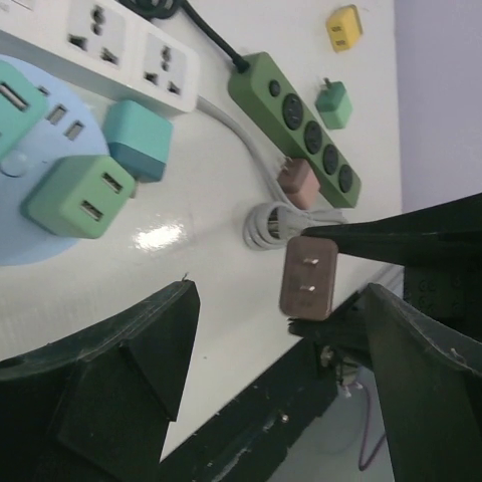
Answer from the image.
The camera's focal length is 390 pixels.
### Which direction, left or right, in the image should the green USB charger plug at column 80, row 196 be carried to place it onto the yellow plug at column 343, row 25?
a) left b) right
b

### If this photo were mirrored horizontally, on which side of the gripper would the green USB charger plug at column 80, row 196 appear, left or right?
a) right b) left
a

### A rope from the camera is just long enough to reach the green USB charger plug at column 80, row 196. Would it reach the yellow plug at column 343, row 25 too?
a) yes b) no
b

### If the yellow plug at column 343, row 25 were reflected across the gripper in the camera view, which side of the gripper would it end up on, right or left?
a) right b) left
b

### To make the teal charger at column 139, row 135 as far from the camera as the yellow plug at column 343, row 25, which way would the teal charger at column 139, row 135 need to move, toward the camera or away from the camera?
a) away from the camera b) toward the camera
a

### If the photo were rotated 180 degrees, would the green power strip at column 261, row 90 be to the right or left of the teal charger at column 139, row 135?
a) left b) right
a

